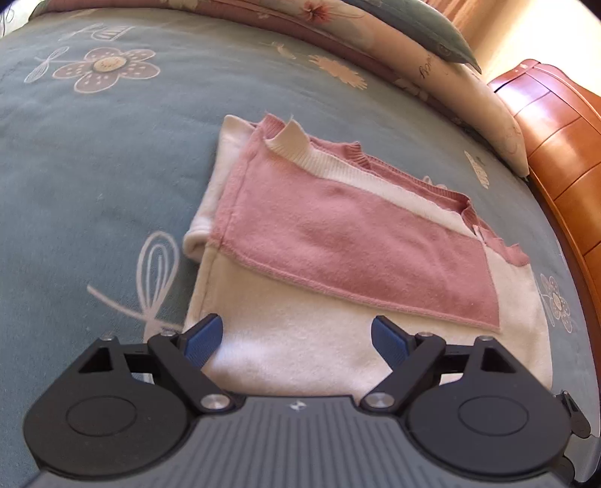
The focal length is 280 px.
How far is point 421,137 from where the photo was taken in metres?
0.480

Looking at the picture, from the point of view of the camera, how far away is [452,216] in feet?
1.009

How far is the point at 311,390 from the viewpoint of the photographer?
14.8 centimetres

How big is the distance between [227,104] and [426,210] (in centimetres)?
26.1

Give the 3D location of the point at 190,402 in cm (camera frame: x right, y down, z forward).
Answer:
(-2.8, 3.9, 6.2)

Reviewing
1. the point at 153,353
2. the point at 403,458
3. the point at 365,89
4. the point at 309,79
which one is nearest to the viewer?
the point at 403,458

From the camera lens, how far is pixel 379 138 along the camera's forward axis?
1.298 ft

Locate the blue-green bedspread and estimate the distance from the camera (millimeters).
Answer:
[94,168], 178 millimeters

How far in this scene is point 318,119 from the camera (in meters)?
0.348

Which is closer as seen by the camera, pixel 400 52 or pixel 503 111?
pixel 400 52

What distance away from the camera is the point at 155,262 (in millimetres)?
164

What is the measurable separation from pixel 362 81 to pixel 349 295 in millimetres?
576

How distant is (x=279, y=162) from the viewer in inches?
9.43

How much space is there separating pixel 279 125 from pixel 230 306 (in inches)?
7.63

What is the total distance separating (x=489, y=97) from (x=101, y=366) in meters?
1.078

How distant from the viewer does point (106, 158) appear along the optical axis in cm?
18.8

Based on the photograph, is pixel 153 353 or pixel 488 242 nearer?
pixel 153 353

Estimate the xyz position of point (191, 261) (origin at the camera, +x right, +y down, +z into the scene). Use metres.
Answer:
(-0.070, 0.005, 0.176)
